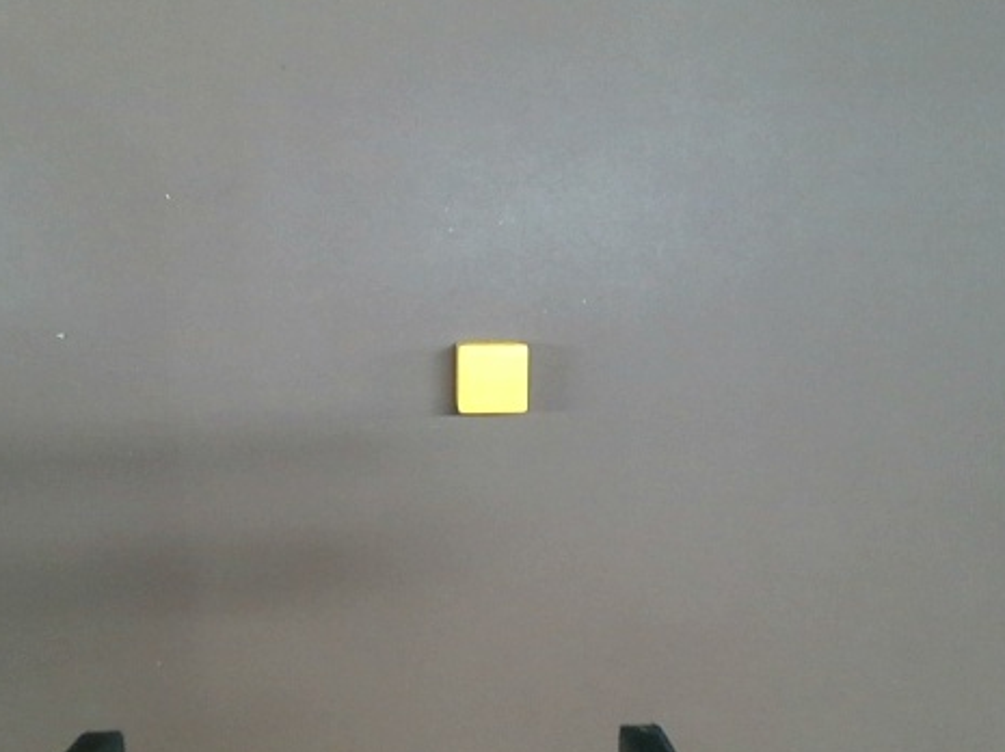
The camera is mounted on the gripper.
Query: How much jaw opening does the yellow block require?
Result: 2.1 inches
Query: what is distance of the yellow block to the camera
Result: 25.0 inches
